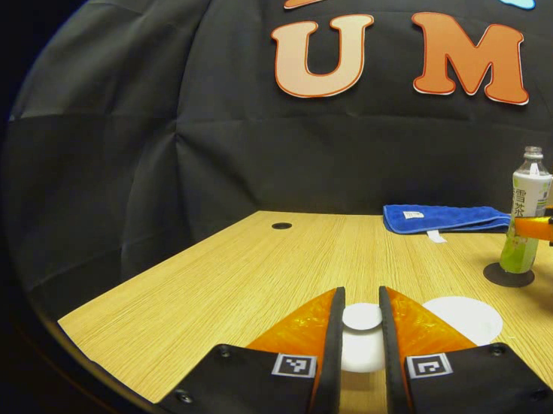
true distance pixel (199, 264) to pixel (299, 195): 438 mm.
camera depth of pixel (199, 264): 447 mm.
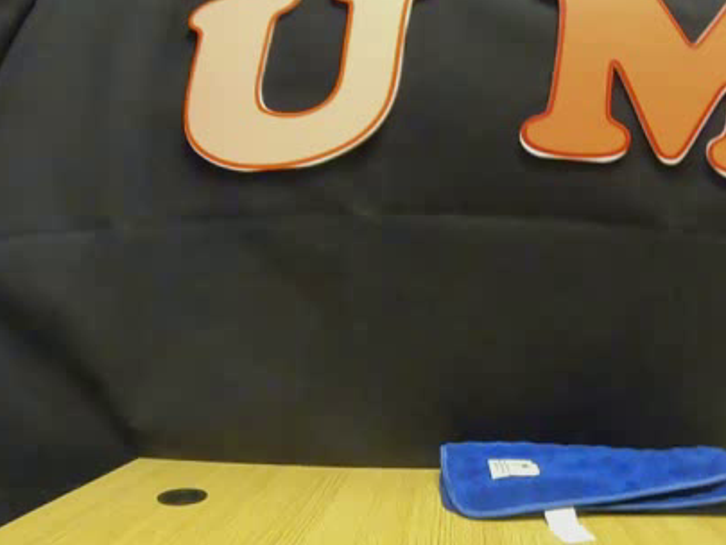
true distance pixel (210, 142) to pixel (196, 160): 31 mm.
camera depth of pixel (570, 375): 615 mm.
